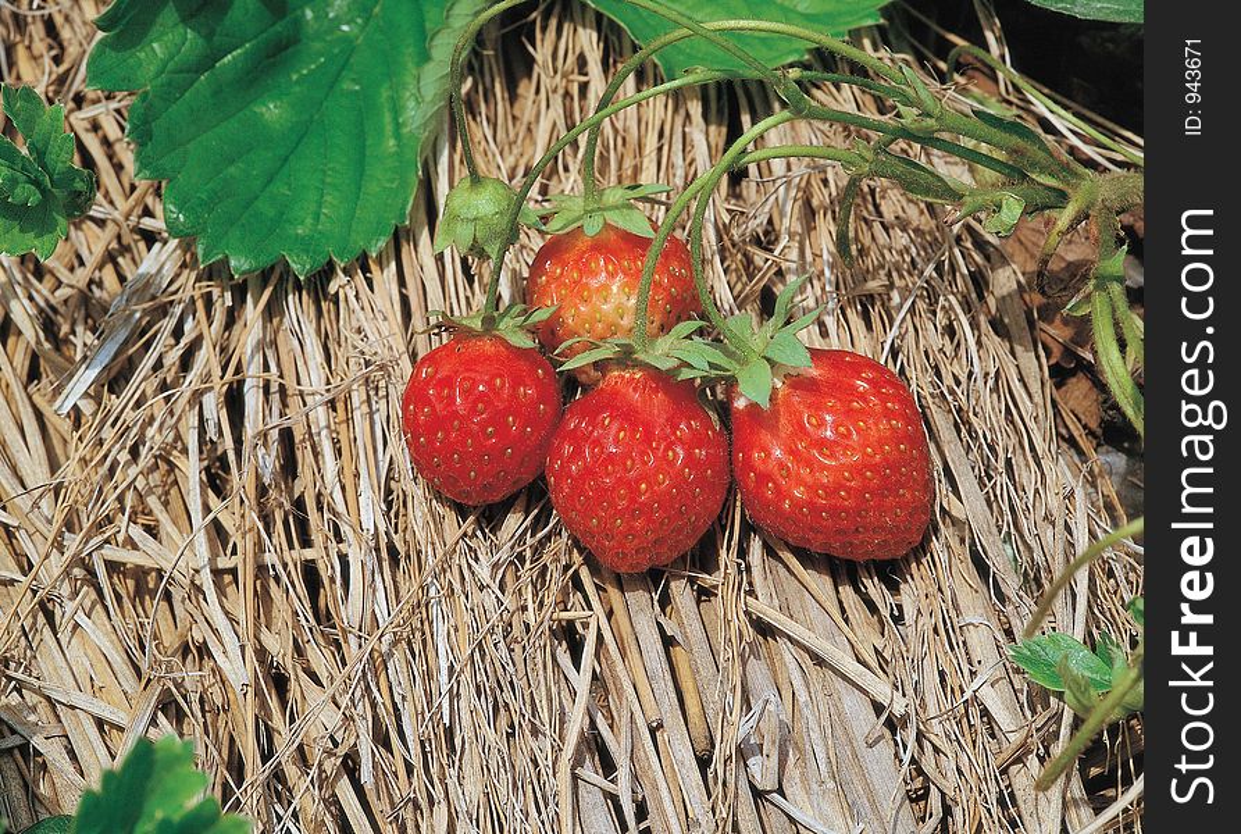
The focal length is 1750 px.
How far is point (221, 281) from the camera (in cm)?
36.1
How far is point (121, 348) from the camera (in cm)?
36.0
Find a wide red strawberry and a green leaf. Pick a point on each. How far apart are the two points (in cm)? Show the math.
Wide red strawberry: at (835, 459), depth ≈ 30.5 cm
Green leaf: at (1052, 656), depth ≈ 30.5 cm
Offset in the image plane ≈ 5.1 cm
Depth offset = 30.5 − 30.5 = 0.0 cm
Distance = √(offset in the image plane² + depth offset²) = √(5.1² + 0.0²) = 5.1 cm
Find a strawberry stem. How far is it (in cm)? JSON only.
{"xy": [566, 142], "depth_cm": 29.8}
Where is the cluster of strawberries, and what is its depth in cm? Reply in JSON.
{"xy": [664, 424], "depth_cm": 30.6}
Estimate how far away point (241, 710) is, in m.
0.323
